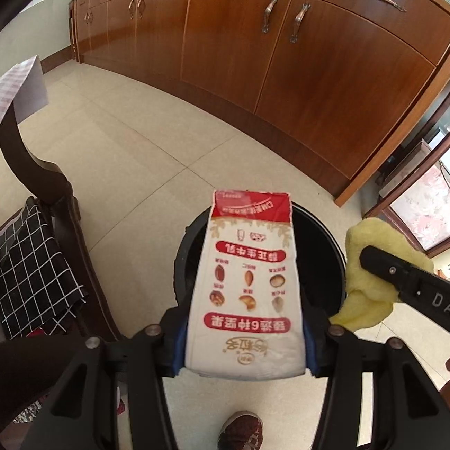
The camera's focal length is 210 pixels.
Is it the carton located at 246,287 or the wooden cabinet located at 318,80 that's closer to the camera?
Closer: the carton
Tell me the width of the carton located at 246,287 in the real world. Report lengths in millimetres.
Just about 49 millimeters.
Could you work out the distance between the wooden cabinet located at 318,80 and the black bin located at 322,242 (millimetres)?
I get 437 millimeters.
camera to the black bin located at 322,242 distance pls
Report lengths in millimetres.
Maybe 316 millimeters.
